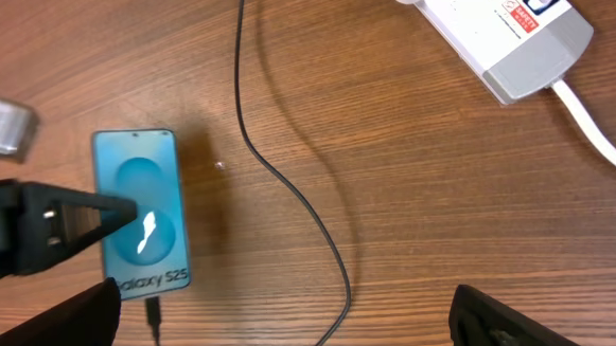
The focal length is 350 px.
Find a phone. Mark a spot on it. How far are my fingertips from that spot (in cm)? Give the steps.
Where the fingertips would meet: at (284, 300), depth: about 9.5 cm
Phone: at (145, 250), depth: about 29.4 cm
Forward = object depth - fingertip depth = 29.4 - 9.5 = 19.9 cm
Right of the fingertips: about -11.9 cm
Down from the fingertips: about 3.0 cm
Straight-line distance = sqrt(forward^2 + right^2 + down^2) = sqrt(19.9^2 + (-11.9)^2 + 3.0^2) = 23.4 cm
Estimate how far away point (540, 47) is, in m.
0.228
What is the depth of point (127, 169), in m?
0.295
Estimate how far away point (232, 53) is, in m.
0.332
